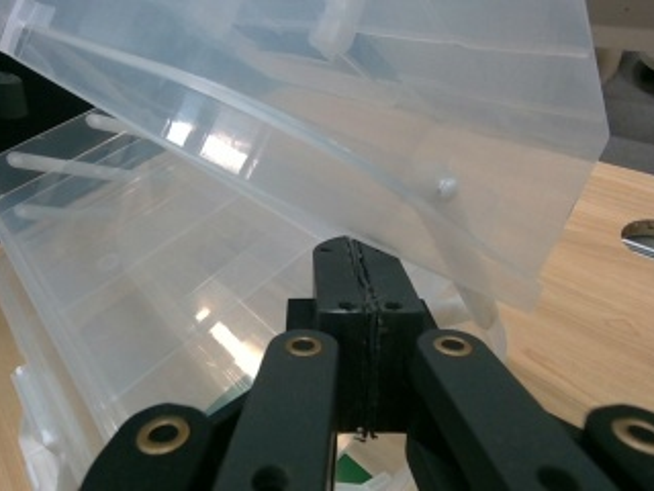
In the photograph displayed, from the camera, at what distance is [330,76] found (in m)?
0.087

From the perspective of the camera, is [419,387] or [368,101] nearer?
[419,387]

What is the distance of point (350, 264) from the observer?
0.097 metres

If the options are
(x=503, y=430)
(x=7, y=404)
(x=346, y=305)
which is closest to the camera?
(x=503, y=430)

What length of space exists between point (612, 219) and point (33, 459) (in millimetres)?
454

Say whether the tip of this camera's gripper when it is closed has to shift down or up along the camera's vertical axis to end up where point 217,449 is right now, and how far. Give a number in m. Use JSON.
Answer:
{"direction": "down", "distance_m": 0.020}

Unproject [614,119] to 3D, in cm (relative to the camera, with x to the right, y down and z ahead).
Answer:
(95.5, -41.8, 150.1)

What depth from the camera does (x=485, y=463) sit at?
0.050 metres

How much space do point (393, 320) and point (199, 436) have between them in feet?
0.126

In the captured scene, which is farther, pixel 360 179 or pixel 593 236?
pixel 593 236

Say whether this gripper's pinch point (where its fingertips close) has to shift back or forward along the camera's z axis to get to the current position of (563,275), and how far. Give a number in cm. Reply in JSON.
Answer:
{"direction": "forward", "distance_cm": 23.6}

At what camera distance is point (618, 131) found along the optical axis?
1.447m

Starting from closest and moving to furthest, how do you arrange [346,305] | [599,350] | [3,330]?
[346,305]
[599,350]
[3,330]

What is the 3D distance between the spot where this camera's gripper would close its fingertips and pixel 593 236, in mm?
338

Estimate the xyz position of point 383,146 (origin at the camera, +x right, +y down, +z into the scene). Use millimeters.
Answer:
(12, -21, 92)

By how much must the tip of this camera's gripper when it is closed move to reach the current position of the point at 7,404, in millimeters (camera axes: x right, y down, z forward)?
(-259, 120, 230)

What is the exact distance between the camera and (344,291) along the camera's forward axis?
85 millimetres

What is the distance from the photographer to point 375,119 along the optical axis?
0.301 ft

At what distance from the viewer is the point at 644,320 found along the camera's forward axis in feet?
1.015

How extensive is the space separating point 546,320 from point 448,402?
0.300 metres

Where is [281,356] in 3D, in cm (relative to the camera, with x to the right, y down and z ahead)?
(-0.7, 1.7, 6.7)

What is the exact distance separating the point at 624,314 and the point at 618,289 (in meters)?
0.023

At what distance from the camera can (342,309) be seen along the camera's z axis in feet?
0.260

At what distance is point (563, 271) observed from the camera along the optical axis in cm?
35.2

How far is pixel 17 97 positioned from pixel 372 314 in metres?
0.303

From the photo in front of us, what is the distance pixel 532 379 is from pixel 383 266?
0.245 m

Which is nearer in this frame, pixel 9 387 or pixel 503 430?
pixel 503 430
